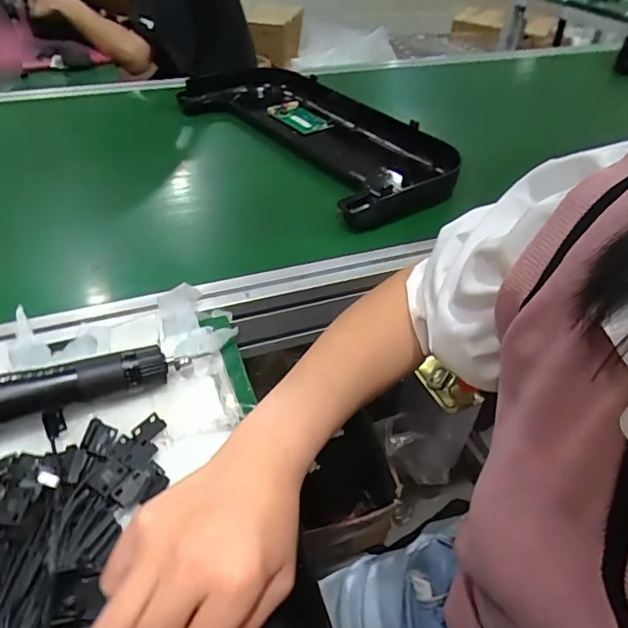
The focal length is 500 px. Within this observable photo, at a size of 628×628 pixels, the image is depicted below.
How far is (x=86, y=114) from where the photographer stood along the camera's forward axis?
899mm

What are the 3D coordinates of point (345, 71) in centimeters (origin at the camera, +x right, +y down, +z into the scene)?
(5.7, -44.5, 92.7)

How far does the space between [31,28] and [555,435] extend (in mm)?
1440

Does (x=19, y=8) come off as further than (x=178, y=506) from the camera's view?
Yes

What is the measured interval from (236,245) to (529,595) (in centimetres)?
64.7

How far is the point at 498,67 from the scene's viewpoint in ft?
3.46

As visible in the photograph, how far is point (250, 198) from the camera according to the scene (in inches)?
29.88

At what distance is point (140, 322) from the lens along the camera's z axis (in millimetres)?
451

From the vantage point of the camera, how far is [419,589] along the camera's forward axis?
0.44 metres

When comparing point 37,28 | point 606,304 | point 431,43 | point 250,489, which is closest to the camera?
point 606,304

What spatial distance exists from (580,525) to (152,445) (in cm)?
26.7

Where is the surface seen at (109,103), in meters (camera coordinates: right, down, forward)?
(-0.354, -0.364, 0.874)

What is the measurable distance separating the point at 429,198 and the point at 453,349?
0.32m

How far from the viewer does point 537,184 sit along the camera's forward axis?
0.976ft

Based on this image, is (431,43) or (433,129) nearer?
(433,129)

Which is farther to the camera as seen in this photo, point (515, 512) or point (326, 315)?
point (326, 315)

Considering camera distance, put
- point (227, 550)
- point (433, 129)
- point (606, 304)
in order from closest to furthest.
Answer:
1. point (606, 304)
2. point (227, 550)
3. point (433, 129)

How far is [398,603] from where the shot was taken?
470 millimetres

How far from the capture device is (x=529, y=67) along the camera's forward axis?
1078mm

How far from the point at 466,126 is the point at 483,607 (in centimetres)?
100.0

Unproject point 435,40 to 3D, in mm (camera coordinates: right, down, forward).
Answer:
(468, -1053, 1942)

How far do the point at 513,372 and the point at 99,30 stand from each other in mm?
1085

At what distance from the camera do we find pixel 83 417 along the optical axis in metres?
0.38
